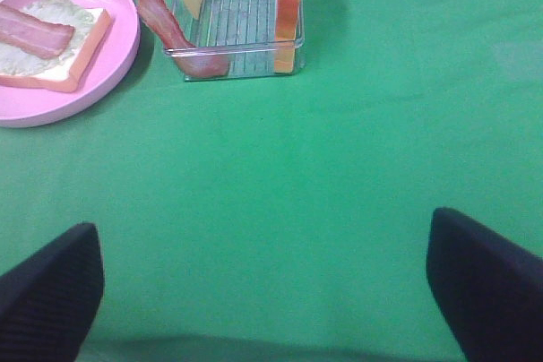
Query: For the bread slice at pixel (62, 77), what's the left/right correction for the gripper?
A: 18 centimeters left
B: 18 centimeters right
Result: A: 18 centimeters left
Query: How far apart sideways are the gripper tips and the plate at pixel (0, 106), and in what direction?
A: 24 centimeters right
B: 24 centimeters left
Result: B: 24 centimeters left
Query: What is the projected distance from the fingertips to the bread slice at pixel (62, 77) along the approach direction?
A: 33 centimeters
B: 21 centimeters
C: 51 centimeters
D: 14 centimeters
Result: A: 33 centimeters
